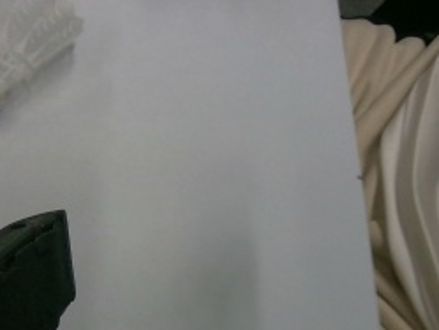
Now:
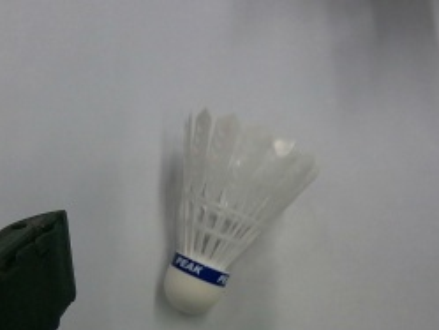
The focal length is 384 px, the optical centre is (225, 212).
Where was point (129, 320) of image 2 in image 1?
out of view
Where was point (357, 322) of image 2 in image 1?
[124, 163]
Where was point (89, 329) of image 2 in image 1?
out of view
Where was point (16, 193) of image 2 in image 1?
out of view
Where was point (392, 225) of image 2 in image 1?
[176, 88]
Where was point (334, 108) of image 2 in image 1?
out of view
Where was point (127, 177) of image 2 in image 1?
out of view
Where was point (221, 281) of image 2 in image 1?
out of view
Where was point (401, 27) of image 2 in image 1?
out of view
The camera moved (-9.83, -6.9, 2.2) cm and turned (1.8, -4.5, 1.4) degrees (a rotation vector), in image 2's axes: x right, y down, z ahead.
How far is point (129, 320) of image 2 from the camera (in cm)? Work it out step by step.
In image 1: out of view, so can't triangulate
Depth ~ 17.3 cm
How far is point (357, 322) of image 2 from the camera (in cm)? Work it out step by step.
In image 1: (124, 163)
Lens distortion: small
Corrected for the turn = (124, 163) rotated by (-1.8, 4.5, -1.4) degrees = (155, 178)
Disparity in x = 155 - 357 = -202 px
Pixels from centre = 155 - 225 = -70 px
Depth = (focal length * move right - pixels from centre * move ahead) / disparity = (384 * (-9.83) - (-70) * 2.2) / (-202) = (-3774.72 - (-154)) / (-202) = -3620.72 / (-202) = 17.9 cm
